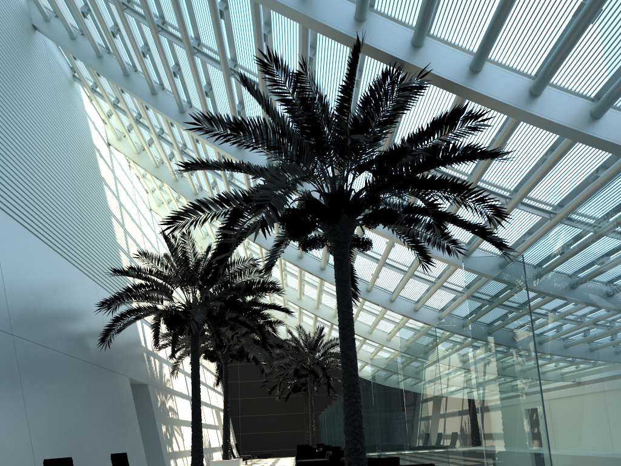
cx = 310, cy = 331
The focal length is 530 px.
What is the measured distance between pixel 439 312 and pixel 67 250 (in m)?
12.9

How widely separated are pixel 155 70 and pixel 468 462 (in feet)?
43.0

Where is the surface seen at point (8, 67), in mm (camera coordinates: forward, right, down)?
(12119, -6915, -6057)

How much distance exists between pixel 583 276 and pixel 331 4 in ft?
22.1

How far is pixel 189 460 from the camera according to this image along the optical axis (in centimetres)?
2012

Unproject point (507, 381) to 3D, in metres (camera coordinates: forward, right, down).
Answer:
(4.18, 1.56, 0.40)

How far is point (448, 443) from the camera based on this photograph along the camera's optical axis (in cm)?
681

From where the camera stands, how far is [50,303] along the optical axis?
10.8m

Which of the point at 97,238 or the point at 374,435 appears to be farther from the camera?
the point at 97,238

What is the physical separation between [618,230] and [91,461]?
10.5 meters

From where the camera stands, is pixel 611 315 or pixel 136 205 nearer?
pixel 611 315

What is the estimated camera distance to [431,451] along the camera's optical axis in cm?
685

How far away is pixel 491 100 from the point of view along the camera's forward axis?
26.0 ft

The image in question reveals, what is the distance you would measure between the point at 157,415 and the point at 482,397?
14664 millimetres

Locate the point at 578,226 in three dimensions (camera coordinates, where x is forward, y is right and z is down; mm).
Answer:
(3534, 1789, -704)

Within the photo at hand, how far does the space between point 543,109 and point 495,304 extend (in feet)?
16.7

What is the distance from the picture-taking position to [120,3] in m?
11.5

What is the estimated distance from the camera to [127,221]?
20.5 metres

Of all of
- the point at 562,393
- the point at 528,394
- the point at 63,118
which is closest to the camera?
the point at 562,393

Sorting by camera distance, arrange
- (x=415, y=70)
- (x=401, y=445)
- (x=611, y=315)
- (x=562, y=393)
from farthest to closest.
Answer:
(x=401, y=445) > (x=415, y=70) > (x=562, y=393) > (x=611, y=315)

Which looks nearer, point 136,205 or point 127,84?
point 127,84

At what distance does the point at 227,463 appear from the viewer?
18.1 m

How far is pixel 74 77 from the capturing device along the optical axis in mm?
18089
